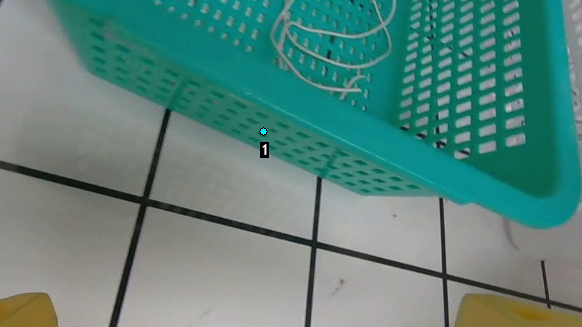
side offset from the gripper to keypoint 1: Right: 0.4 cm
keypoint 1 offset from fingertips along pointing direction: 11.8 cm
